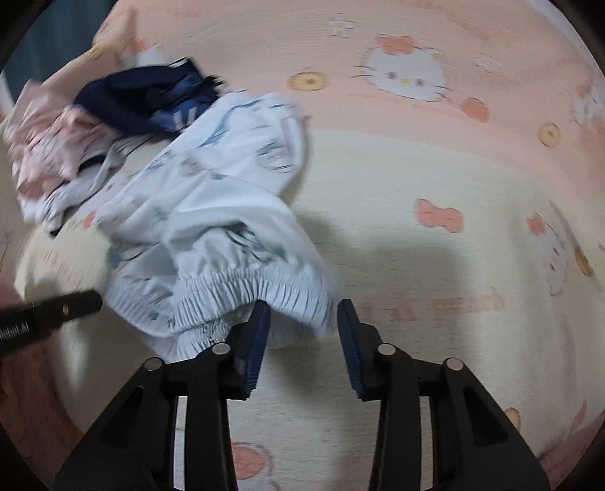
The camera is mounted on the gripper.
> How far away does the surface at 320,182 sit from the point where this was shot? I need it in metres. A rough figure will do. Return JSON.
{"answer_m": 0.22}
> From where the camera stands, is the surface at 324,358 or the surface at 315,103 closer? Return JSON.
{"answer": "surface at 324,358"}
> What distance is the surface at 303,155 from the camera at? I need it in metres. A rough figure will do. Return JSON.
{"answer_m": 0.25}
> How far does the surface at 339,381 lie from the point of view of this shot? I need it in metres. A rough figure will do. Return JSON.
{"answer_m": 0.13}
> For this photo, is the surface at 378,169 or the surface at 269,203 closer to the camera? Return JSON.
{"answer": "surface at 269,203"}
